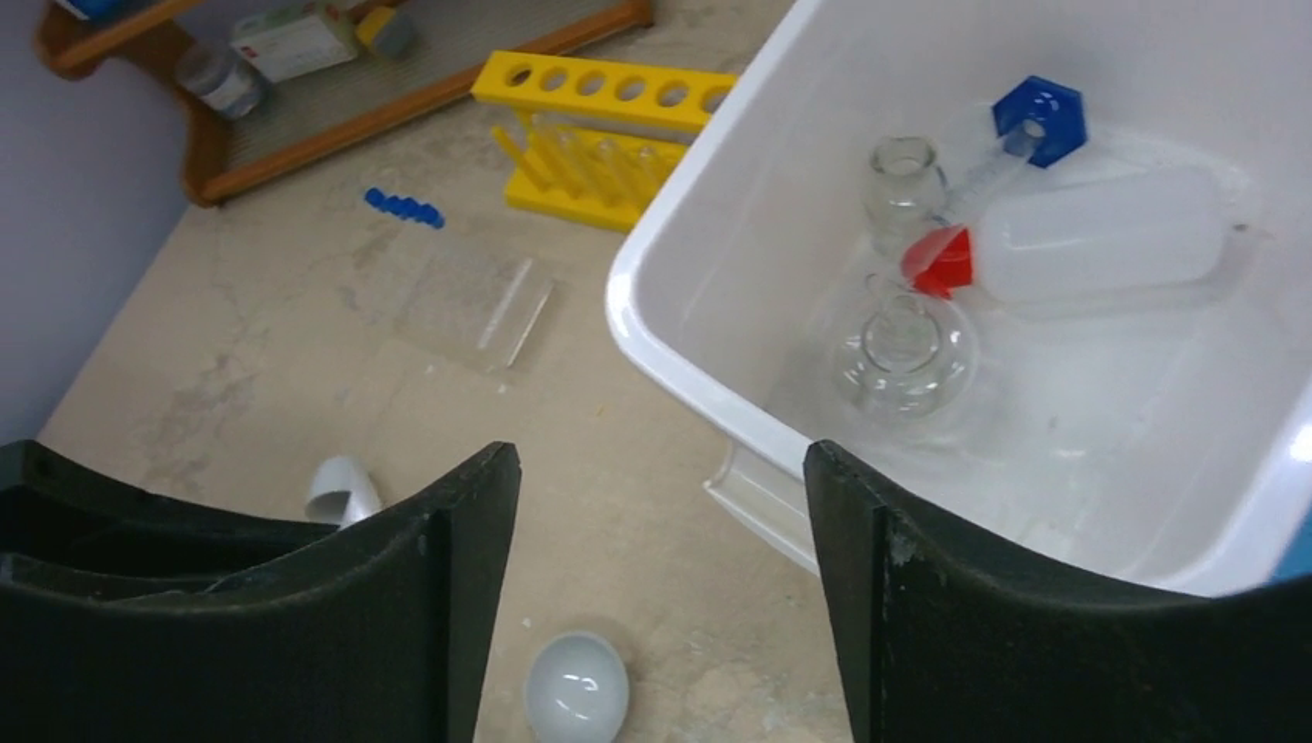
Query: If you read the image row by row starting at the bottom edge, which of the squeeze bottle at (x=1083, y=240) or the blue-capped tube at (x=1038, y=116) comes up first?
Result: the squeeze bottle
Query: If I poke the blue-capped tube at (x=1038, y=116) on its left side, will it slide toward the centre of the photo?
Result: no
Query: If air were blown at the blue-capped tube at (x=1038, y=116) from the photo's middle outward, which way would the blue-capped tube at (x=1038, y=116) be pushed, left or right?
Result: right
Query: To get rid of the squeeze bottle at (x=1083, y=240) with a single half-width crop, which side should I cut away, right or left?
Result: right
